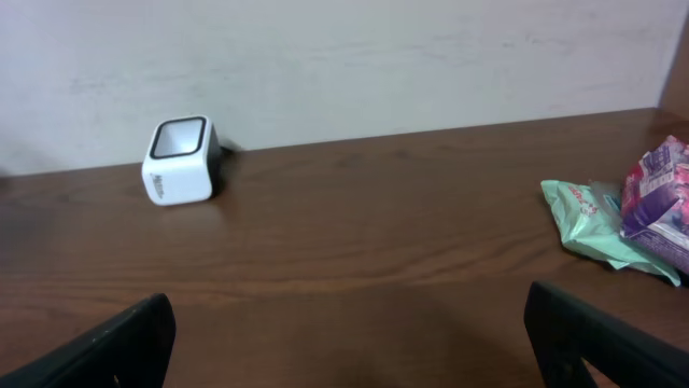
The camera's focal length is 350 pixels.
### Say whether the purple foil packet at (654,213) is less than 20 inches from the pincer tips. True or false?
true

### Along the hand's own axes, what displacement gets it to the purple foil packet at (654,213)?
In the end effector's own frame, reaching the purple foil packet at (654,213) takes a move of 9.8 inches to the right, 2.3 inches down and 6.9 inches forward.

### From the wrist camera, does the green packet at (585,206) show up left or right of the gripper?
To center on the green packet at (585,206), the arm must translate right.

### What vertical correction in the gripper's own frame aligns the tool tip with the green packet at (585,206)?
In the tool frame, the vertical correction needed to align with the green packet at (585,206) is 3.2 inches down.

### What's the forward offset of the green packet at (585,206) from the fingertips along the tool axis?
Depth-wise, along the approach, the green packet at (585,206) lies in front of the fingers by 9.1 inches.

